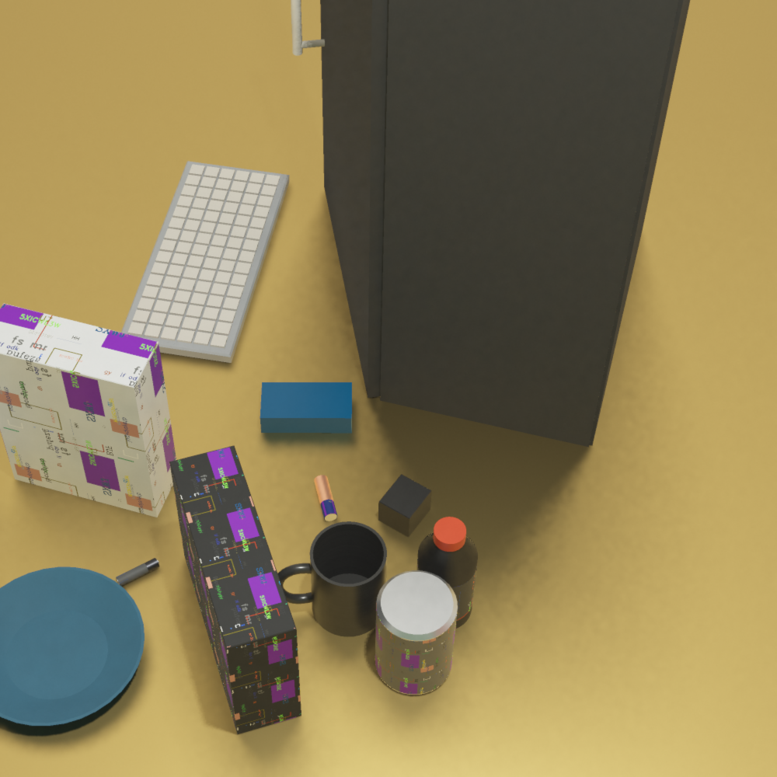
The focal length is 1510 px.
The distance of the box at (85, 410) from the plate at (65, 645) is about 0.23 m.
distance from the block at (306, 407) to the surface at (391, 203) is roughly 0.29 m
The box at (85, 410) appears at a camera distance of 1.44 m.
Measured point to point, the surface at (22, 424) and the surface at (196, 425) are 0.21 m apart.
